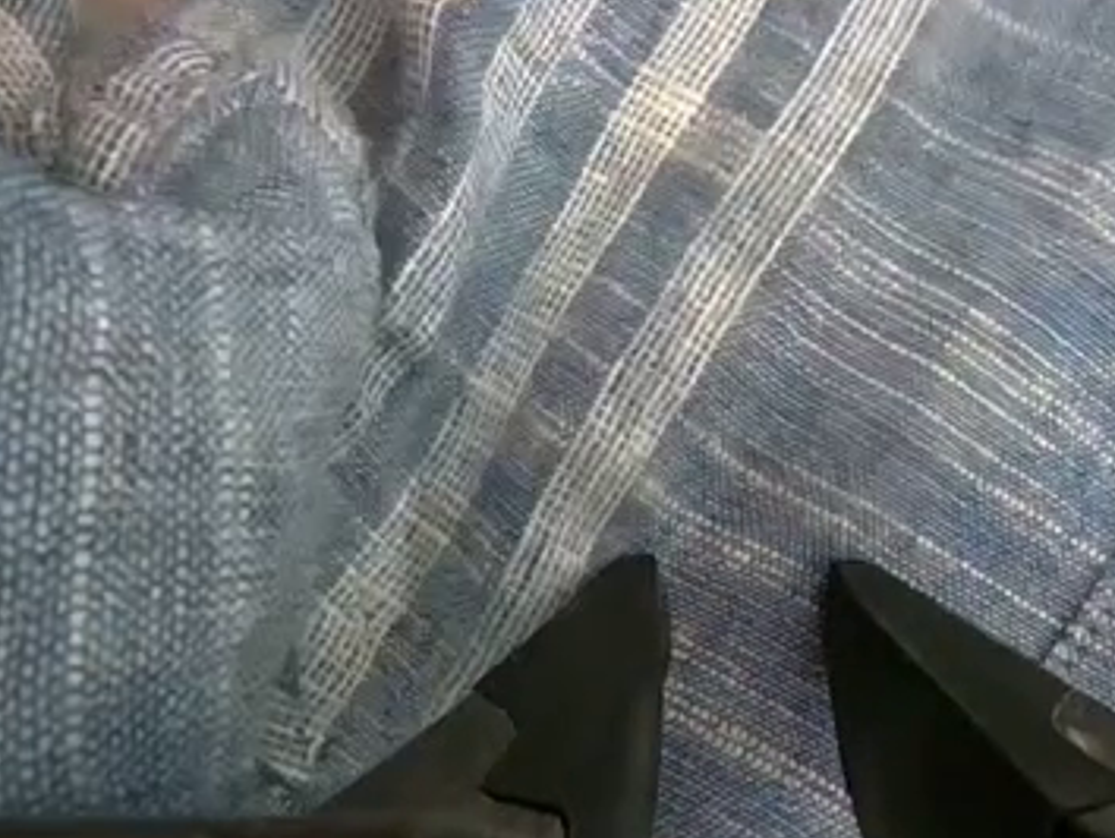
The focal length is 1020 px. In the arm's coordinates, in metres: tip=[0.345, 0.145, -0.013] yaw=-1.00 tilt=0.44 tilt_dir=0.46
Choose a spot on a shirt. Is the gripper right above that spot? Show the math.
Shirt: at (729, 458)
Spot straight below the gripper: (736, 614)
Gap right in the image: about -0.002 m
Gap up in the image: about 0.017 m
Image right, in the arm's axes = (cos(yaw), sin(yaw)) = (cos(-1.00), sin(-1.00)) = (0.540, -0.841)
Image up, in the arm's axes = (-sin(yaw), cos(yaw)) = (0.841, 0.540)
Move = gap right * image right + gap up * image up = -0.002 * (0.540, -0.841) + 0.017 * (0.841, 0.540) = (0.013, 0.011) m
Goal = tip + move = (0.345, 0.145) + (0.013, 0.011) = (0.358, 0.156) m
Distance to move = sqrt(0.013^2 + 0.011^2) = 0.017 m
Lined up (within 0.02 m)? 0.017 < 0.02, so yes
